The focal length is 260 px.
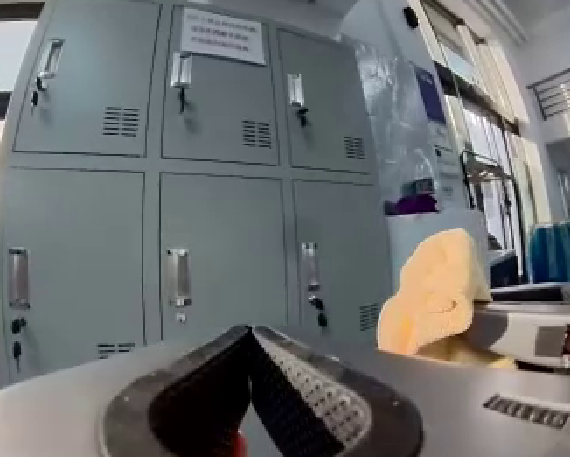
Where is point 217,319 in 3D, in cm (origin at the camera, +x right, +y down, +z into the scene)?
(-12.5, 17.7, 48.7)

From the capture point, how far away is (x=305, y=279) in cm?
58.8

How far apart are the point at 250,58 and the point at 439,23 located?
4.451 meters

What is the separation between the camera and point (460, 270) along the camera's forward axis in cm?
15.1

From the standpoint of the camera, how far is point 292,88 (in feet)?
2.050

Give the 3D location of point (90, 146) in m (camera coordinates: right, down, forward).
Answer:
(-0.358, -0.148, 0.392)

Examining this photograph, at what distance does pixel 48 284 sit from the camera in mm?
344

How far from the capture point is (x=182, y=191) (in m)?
0.474

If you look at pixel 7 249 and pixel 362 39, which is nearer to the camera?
pixel 7 249

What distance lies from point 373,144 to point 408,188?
0.254 metres

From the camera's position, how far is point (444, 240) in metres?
0.172

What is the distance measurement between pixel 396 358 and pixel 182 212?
17.88 inches

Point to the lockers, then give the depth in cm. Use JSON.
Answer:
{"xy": [179, 209], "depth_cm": 46.8}

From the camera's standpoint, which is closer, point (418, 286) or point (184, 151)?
point (418, 286)

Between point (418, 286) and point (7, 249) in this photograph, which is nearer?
point (418, 286)

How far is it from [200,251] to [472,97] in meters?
4.149

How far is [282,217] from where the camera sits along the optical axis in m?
0.573

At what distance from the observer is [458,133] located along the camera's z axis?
8.623 ft
